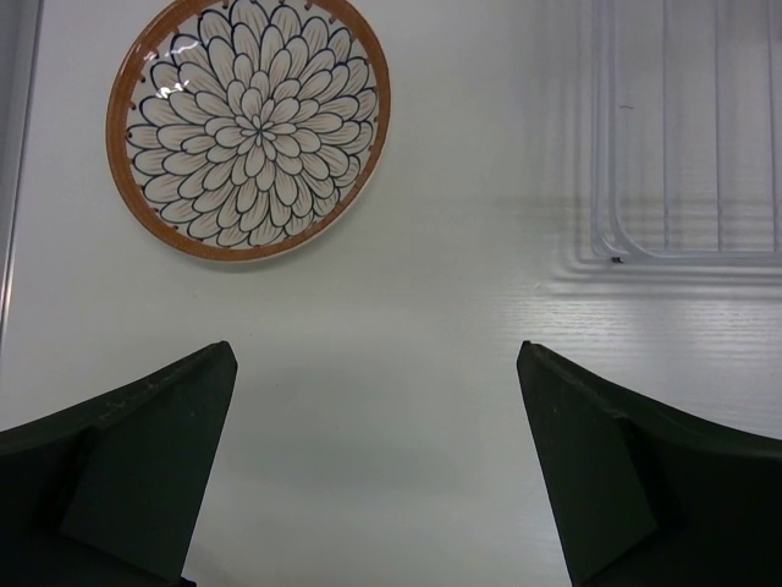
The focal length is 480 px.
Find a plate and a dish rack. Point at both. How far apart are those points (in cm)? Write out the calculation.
Plate: at (251, 104), depth ≈ 34.9 cm
Dish rack: at (688, 80), depth ≈ 31.7 cm
Gap in the image plane ≈ 30.2 cm
Depth gap = 34.9 - 31.7 = 3.2 cm
Total distance = √(gap in the image plane² + depth gap²) = √(30.2² + 3.2²) = 30.4 cm
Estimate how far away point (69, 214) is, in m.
0.371
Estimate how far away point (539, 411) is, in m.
0.127
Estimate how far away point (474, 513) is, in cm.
30.7
